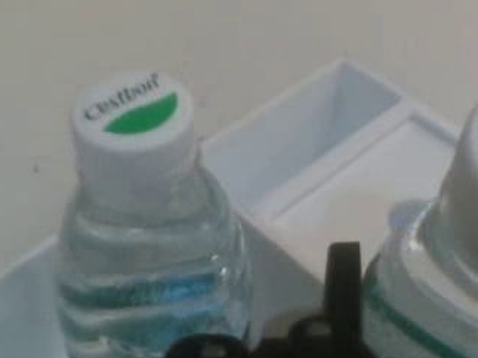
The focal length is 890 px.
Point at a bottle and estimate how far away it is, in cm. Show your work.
Position in the image: (153, 272)
Endpoints: (56, 273), (239, 230)
Size in the image = √((239 − 56)² + (273 − 230)²) = 188 px
Physical size ≈ 5.4 cm
Depth = focal length × physical size ÷ size in the image = 890 × 5.4 ÷ 188 = 25.6 cm
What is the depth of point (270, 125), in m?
0.408
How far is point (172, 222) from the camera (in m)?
0.245
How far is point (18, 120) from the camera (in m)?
0.498
